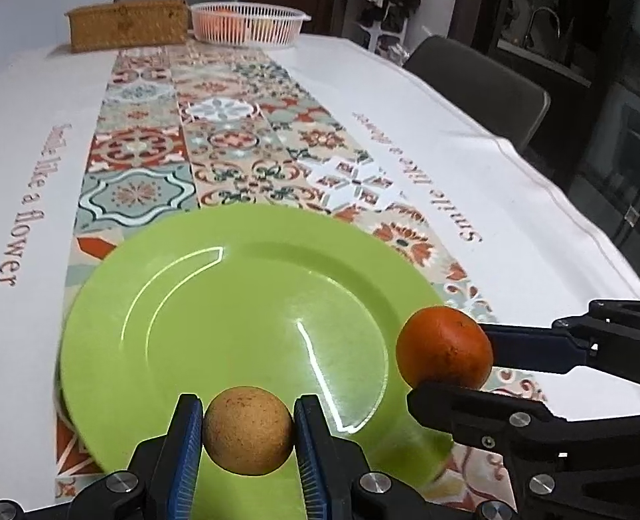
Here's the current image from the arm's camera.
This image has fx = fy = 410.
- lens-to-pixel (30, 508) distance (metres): 0.123
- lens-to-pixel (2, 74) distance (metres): 0.571
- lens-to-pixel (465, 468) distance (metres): 0.189
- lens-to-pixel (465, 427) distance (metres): 0.120
